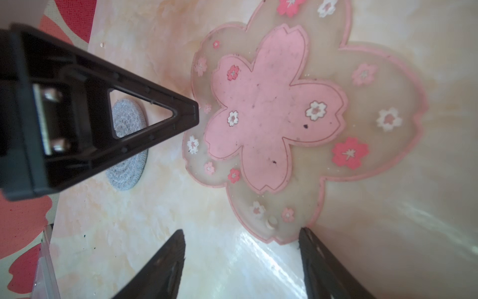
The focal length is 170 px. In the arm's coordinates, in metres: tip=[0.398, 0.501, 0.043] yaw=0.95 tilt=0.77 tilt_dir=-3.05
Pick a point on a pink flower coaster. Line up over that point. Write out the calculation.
Pink flower coaster: at (317, 105)
Going straight down, the gripper lands at: (255, 226)
Error right in the image ≈ 0.041 m
Error up in the image ≈ 0.070 m
Image right, in the arm's axes = (cos(yaw), sin(yaw)) = (cos(0.95), sin(0.95)) = (0.582, 0.813)
Image up, in the arm's axes = (-sin(yaw), cos(yaw)) = (-0.813, 0.582)
Move = error right × image right + error up × image up = 0.041 × (0.582, 0.813) + 0.070 × (-0.813, 0.582) = (-0.033, 0.074) m
Goal = tip + move = (0.398, 0.501) + (-0.033, 0.074) = (0.365, 0.575) m
Distance to move = √((-0.033)² + 0.074²) = 0.081 m
Lined up already (within 0.02 m)? 0.081 ≥ 0.02, so no
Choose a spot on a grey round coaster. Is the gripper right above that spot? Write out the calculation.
Grey round coaster: at (123, 175)
Going straight down, the gripper lands at: (255, 226)
Error right in the image ≈ -0.172 m
Error up in the image ≈ 0.026 m
Image right, in the arm's axes = (cos(yaw), sin(yaw)) = (cos(0.95), sin(0.95)) = (0.582, 0.813)
Image up, in the arm's axes = (-sin(yaw), cos(yaw)) = (-0.813, 0.582)
Move = error right × image right + error up × image up = -0.172 × (0.582, 0.813) + 0.026 × (-0.813, 0.582) = (-0.121, -0.125) m
Goal = tip + move = (0.398, 0.501) + (-0.121, -0.125) = (0.277, 0.376) m
Distance to move = √((-0.121)² + (-0.125)²) = 0.174 m
Lined up (within 0.02 m)? 0.174 ≥ 0.02, so no
